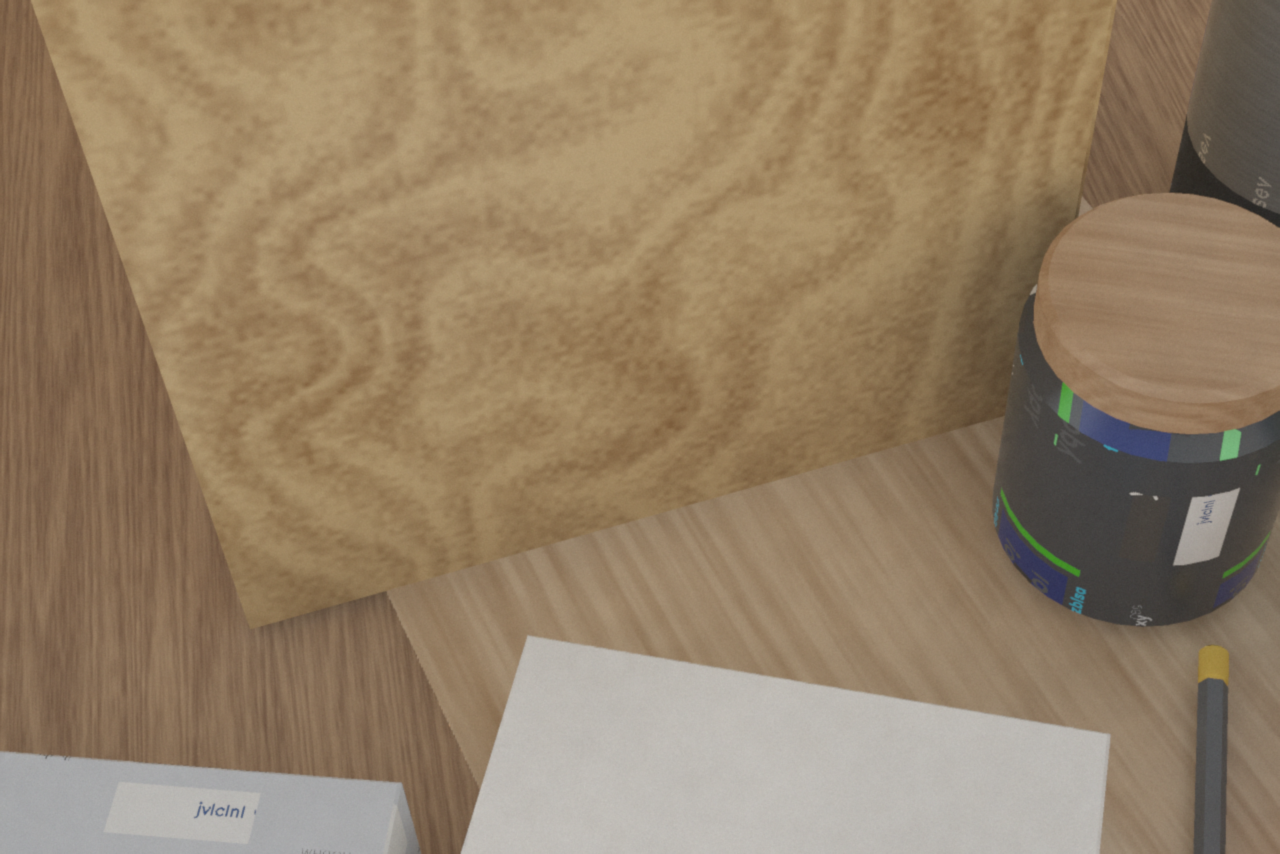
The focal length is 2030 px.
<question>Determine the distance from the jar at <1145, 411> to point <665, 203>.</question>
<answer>roughly 11.8 centimetres</answer>
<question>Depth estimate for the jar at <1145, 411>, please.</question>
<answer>roughly 45.8 centimetres</answer>
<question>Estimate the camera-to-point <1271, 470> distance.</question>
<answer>roughly 47.7 centimetres</answer>
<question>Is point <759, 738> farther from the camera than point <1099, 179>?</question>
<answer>no</answer>
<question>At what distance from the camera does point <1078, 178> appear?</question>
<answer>roughly 50.2 centimetres</answer>
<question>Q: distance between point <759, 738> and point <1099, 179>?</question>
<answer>roughly 24.6 centimetres</answer>
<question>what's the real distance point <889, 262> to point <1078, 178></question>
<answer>roughly 5.1 centimetres</answer>
